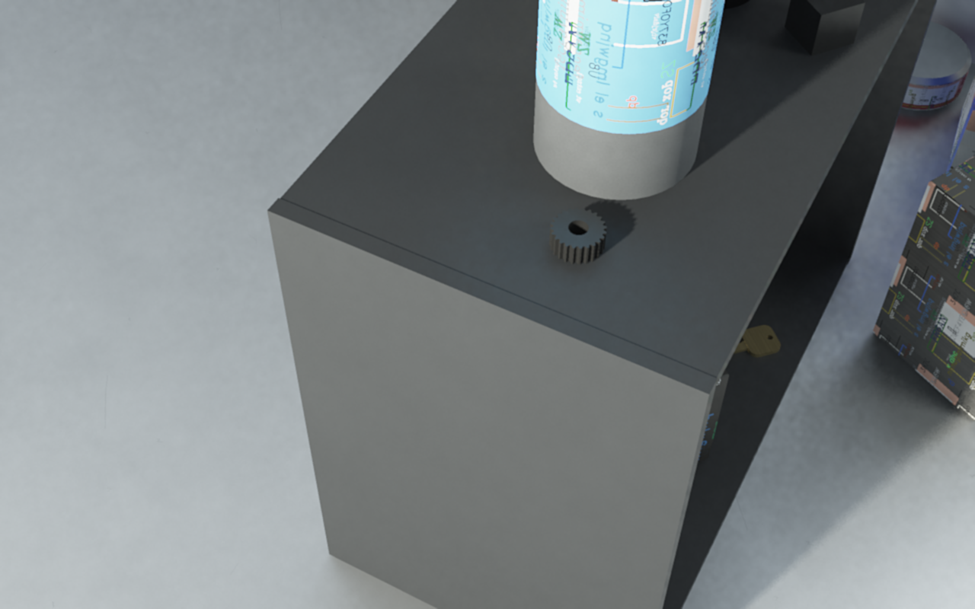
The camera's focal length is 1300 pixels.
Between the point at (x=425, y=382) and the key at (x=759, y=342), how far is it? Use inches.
Best guess: 14.5 inches.

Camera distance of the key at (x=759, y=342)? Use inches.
That's 35.6 inches.

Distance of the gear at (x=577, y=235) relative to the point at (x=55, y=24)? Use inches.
It's about 29.8 inches.

